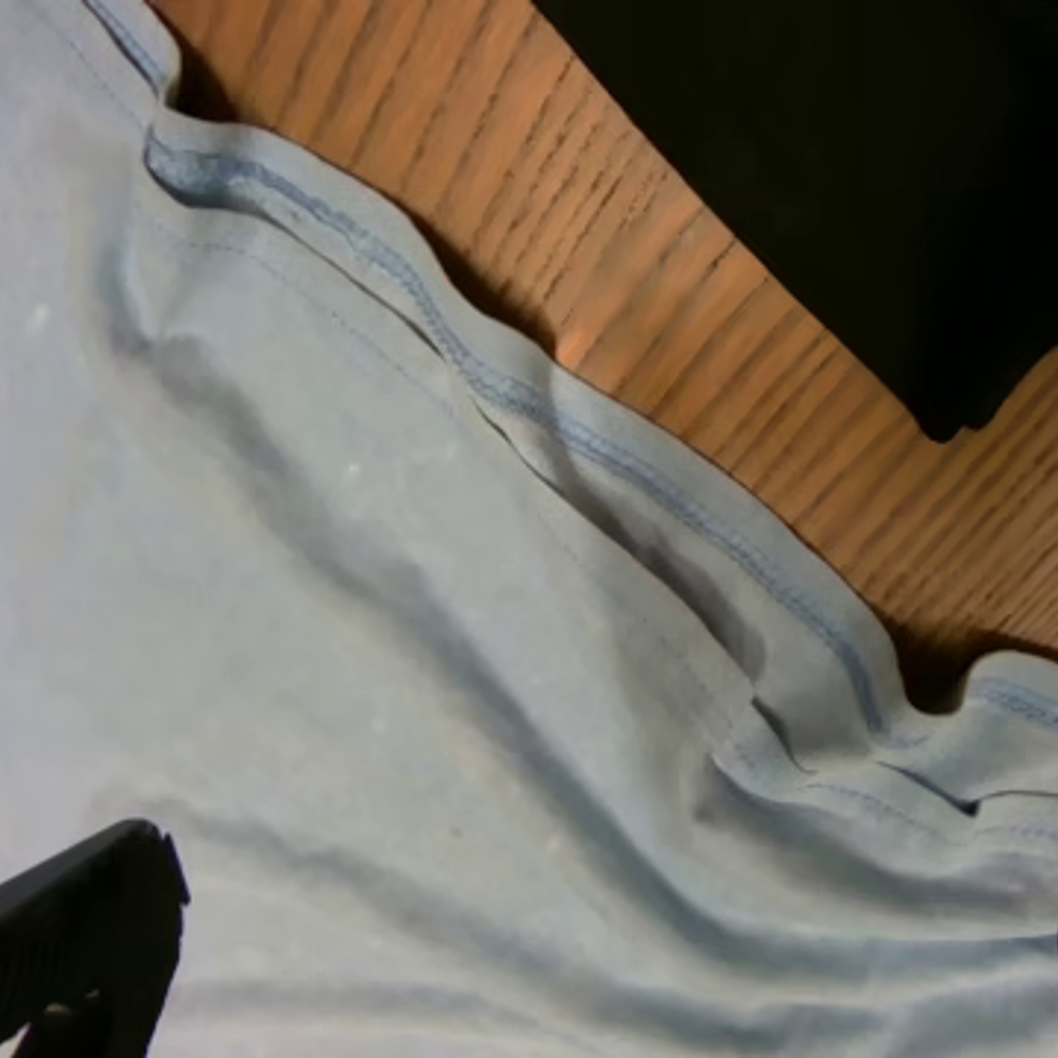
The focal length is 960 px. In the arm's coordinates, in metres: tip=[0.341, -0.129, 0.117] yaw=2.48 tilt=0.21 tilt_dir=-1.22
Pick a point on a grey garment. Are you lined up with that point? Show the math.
Grey garment: pixel (192, 545)
Going straight down, the gripper lands at: (724, 510)
Gap right in the image ≈ -0.133 m
Gap up in the image ≈ -0.018 m
Image right, in the arm's axes = (cos(yaw), sin(yaw)) = (cos(2.48), sin(2.48)) = (-0.789, 0.614)
Image up, in the arm's axes = (-sin(yaw), cos(yaw)) = (-0.614, -0.789)
Move = gap right · image right + gap up · image up = -0.133 · (-0.789, 0.614) + (-0.018) · (-0.614, -0.789) = (0.116, -0.067) m
Target = tip + move = (0.341, -0.129) + (0.116, -0.067) = (0.457, -0.196) m
Length of the move = √(0.116² + (-0.067)²) = 0.134 m
Lined up (within 0.02 m)? 0.134 ≥ 0.02, so no
